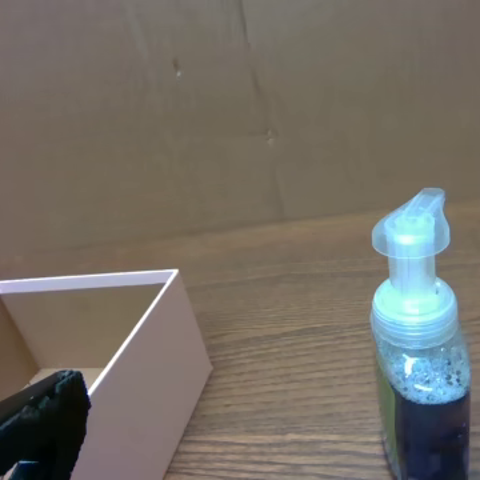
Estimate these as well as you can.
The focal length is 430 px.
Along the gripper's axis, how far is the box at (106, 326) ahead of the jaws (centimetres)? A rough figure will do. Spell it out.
Twenty-four centimetres.

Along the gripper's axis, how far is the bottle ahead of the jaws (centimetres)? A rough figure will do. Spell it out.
Nine centimetres.

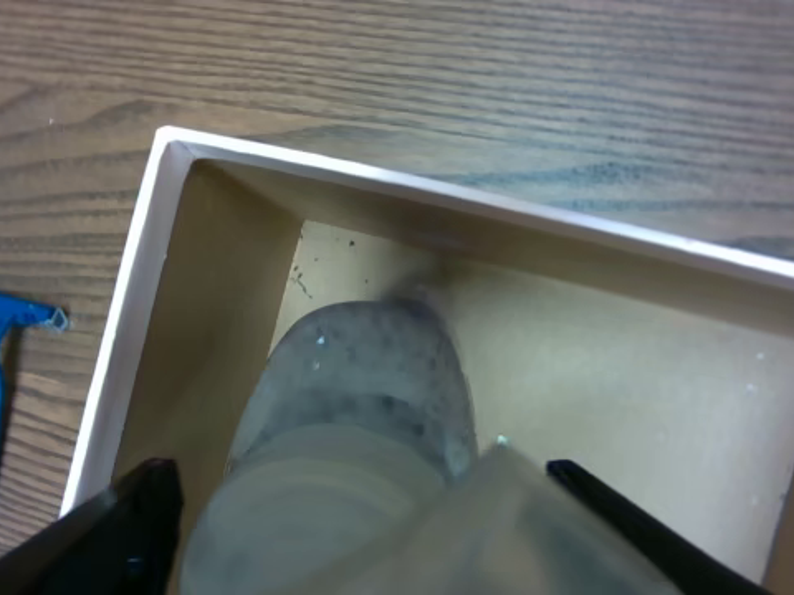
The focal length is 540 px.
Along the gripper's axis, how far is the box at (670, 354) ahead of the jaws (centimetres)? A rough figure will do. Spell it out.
Nine centimetres.

